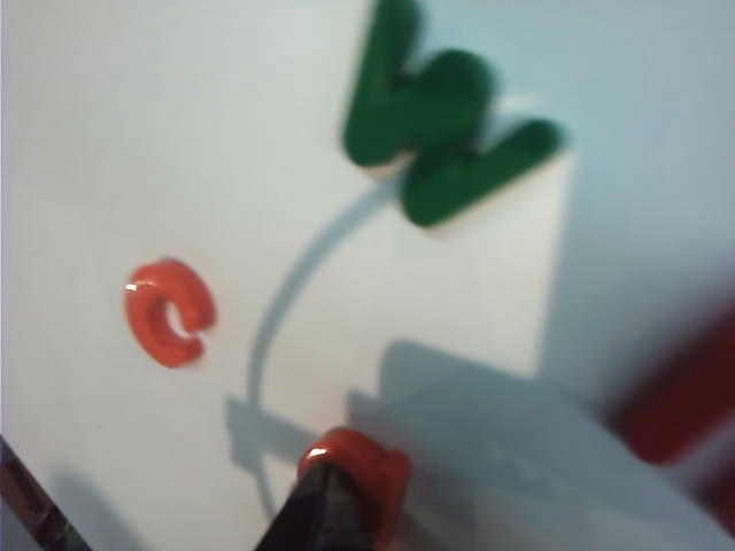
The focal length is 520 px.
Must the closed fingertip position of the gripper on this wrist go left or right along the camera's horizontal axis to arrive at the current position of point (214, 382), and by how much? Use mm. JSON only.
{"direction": "left", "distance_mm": 28}

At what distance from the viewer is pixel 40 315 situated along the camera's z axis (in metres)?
0.15

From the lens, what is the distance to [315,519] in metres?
0.08

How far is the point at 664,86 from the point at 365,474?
0.08 metres

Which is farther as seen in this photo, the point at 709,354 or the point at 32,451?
the point at 32,451

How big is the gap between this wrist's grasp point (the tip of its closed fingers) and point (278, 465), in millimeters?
25

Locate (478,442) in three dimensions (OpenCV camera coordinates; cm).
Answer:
(1.8, 2.9, 8.9)

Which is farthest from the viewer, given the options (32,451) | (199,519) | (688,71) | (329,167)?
(32,451)

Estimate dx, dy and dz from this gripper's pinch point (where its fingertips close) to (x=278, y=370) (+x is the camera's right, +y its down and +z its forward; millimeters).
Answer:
(-11, -17, 13)

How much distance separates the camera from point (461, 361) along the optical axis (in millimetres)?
86

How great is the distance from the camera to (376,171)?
3.38 inches

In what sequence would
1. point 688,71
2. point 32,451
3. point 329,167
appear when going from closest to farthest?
point 688,71
point 329,167
point 32,451

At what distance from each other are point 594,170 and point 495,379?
0.04 m

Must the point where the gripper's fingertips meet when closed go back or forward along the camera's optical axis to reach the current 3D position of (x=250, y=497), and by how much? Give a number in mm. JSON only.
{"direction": "forward", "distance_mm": 29}

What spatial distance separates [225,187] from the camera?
0.10 m

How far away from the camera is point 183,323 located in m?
0.11

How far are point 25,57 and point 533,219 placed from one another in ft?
0.42

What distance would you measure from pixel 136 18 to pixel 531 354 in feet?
0.32

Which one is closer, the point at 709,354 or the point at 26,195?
the point at 709,354

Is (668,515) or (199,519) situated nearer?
(668,515)

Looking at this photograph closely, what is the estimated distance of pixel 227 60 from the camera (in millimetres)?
95

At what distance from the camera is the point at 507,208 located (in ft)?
0.25

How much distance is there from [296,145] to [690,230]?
62 millimetres

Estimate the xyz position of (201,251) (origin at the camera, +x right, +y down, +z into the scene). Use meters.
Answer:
(-0.037, -0.005, 0.112)

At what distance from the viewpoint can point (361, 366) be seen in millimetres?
97

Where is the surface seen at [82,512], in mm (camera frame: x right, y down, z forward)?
(-96, 79, 172)

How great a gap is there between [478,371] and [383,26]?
2.14 inches
